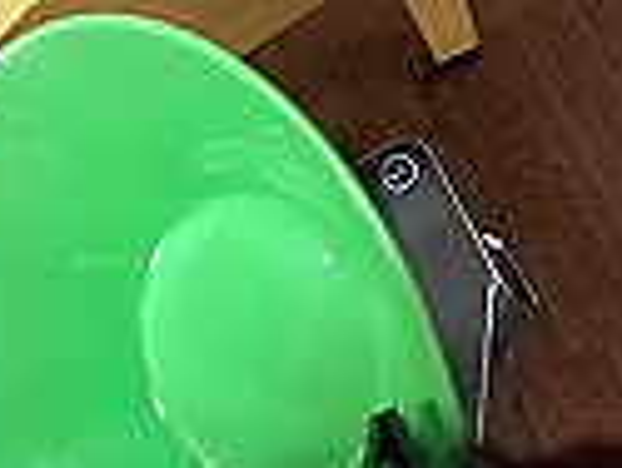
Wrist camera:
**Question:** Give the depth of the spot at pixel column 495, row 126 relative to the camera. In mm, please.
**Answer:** About 843 millimetres

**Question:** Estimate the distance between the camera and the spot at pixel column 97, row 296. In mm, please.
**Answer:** About 189 millimetres

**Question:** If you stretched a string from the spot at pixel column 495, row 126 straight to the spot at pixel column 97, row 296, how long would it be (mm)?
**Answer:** About 822 millimetres

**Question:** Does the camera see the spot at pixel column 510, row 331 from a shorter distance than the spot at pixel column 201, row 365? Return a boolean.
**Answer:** False

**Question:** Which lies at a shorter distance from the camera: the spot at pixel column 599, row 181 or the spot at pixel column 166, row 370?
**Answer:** The spot at pixel column 166, row 370

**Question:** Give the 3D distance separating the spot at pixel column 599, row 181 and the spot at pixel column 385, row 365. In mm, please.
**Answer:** About 791 millimetres

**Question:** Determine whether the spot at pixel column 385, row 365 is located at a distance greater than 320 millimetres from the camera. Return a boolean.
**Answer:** False

